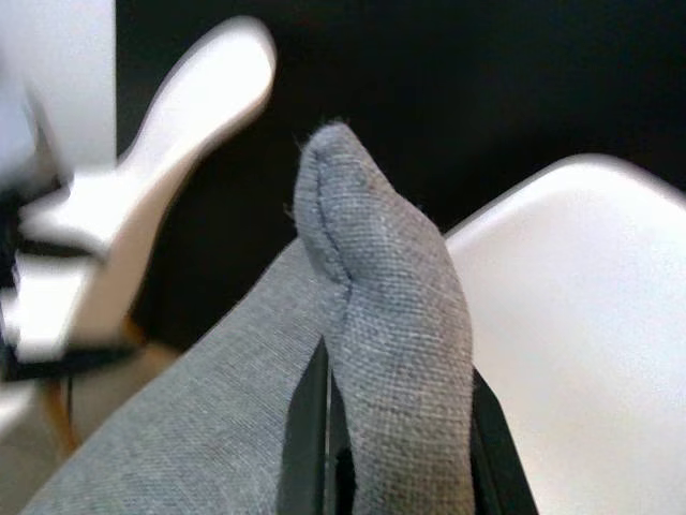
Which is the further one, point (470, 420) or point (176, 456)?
point (176, 456)

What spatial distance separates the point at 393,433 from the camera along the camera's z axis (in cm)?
6.1

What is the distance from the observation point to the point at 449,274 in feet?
0.249

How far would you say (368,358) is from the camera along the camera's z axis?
65mm

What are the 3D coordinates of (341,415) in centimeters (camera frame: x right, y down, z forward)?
(0.0, 2.7, 7.1)

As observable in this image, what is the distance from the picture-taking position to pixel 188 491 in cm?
10.8

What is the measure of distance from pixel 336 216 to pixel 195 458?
8.3 centimetres

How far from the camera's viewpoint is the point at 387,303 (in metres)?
0.067

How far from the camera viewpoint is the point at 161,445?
11.9cm

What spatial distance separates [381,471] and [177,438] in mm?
80

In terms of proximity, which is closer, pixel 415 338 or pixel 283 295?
pixel 415 338

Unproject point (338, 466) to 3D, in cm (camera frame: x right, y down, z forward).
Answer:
(-0.1, 3.3, 6.6)

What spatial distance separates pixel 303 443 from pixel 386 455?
0.015m

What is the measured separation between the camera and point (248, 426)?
116 mm

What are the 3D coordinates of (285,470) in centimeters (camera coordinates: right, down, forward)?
(-0.9, 3.4, 6.7)

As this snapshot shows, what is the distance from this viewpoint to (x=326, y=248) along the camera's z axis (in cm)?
7.4

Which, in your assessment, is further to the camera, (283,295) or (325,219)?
(283,295)

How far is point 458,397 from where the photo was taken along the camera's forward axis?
0.214ft

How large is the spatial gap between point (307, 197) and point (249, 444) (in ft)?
0.238
